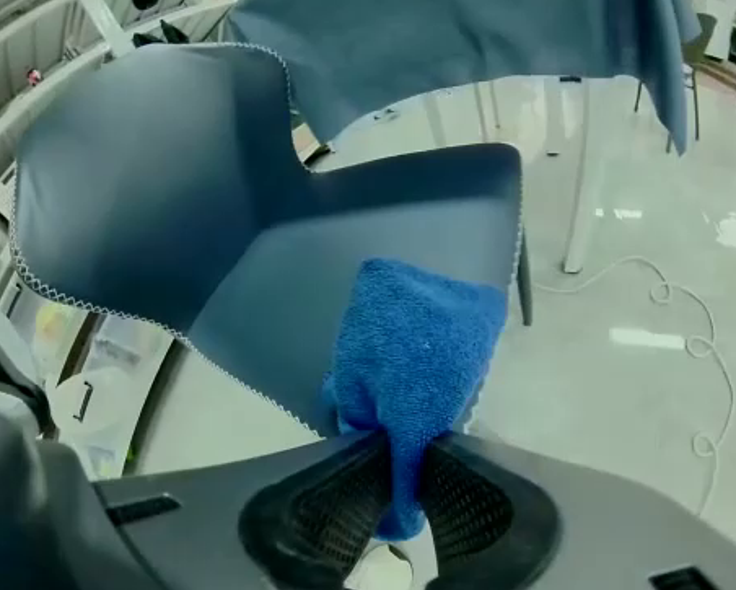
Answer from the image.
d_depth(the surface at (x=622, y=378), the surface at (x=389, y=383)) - 24.4 cm
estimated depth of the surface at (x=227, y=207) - 36.0 cm
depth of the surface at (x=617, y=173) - 63.3 cm
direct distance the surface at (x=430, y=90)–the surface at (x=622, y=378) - 69.8 cm
